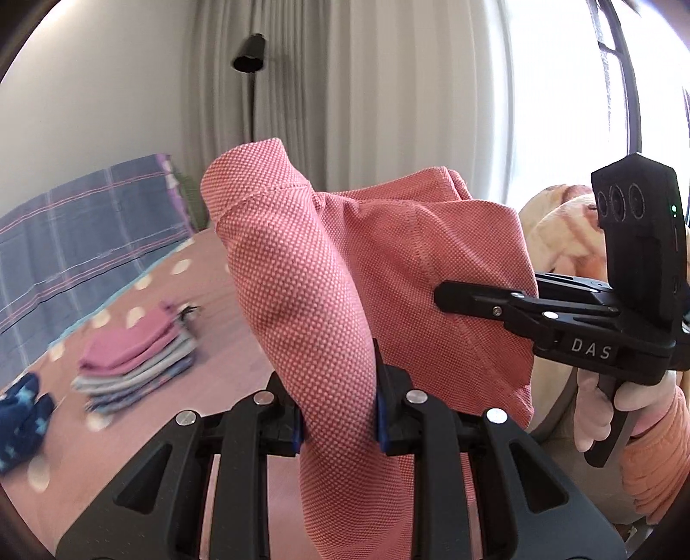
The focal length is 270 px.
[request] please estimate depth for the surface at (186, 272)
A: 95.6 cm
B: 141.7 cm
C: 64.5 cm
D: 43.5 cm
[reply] C
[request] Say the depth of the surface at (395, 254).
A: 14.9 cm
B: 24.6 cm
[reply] A
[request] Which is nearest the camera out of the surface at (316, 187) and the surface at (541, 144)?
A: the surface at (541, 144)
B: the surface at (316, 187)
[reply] A
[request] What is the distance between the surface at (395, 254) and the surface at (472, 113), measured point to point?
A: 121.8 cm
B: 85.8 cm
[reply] B
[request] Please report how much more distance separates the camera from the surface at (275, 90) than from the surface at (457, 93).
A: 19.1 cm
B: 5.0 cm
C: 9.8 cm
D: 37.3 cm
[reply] A
